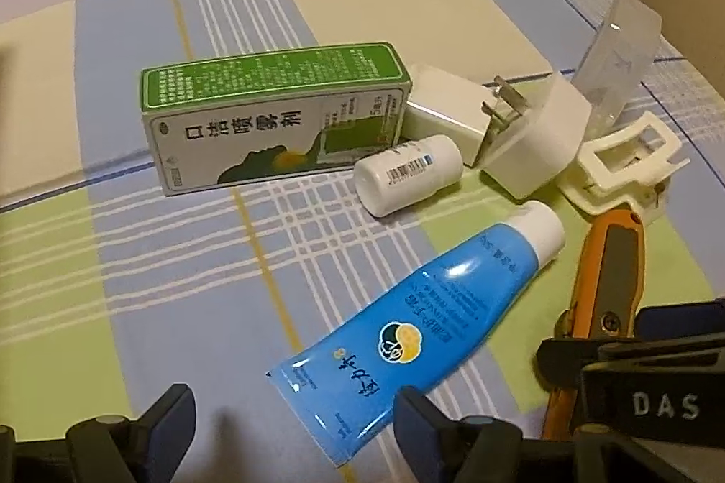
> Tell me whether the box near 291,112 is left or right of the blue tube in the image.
Left.
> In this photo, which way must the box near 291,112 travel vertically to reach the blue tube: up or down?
Down.
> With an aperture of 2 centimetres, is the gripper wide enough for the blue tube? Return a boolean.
False
